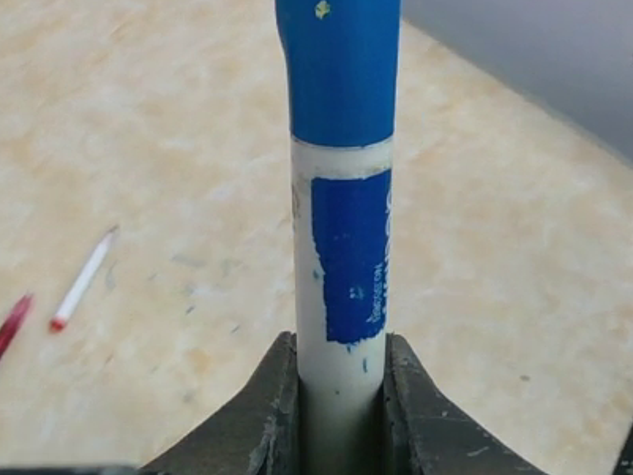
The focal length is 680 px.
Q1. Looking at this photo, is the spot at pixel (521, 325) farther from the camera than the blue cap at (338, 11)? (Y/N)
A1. Y.

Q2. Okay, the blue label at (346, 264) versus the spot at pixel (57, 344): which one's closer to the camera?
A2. In the depth comparison of the blue label at (346, 264) and the spot at pixel (57, 344), the closer one is the blue label at (346, 264).

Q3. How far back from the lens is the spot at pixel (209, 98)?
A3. In camera coordinates, the spot at pixel (209, 98) has a depth of 0.586 meters.

